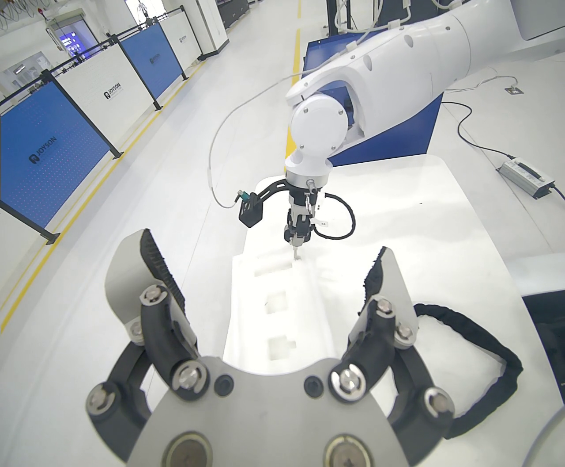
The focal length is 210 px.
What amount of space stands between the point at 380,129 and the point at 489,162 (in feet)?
5.32

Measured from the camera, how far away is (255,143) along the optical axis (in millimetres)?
2119

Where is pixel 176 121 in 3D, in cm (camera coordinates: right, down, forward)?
(-141.8, -174.4, 311.6)

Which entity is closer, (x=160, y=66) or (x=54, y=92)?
(x=54, y=92)

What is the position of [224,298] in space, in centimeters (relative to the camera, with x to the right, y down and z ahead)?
(-26.3, 35.4, 121.9)

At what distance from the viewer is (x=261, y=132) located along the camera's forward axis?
2220mm

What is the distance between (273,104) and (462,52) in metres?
2.72

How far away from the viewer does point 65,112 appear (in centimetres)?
228.4

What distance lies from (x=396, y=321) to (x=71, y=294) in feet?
7.43

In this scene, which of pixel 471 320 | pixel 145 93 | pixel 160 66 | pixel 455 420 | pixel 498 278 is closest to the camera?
pixel 455 420

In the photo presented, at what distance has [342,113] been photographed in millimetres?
270

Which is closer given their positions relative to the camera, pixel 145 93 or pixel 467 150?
pixel 467 150

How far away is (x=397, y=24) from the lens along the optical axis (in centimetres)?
24.2

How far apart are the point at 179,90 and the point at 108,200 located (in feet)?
10.17

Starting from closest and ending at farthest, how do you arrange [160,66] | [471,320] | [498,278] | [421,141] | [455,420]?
[455,420]
[471,320]
[498,278]
[421,141]
[160,66]

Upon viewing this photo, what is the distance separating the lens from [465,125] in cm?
150.3

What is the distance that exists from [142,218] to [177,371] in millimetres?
2168

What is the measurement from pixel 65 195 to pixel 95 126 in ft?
3.44

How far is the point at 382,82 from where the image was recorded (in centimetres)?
24.8

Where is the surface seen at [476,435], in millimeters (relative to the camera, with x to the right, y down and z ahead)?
(315, 302, 275)

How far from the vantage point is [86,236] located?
78.82 inches

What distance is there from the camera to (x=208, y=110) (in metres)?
3.00

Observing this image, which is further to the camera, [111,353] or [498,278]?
[111,353]
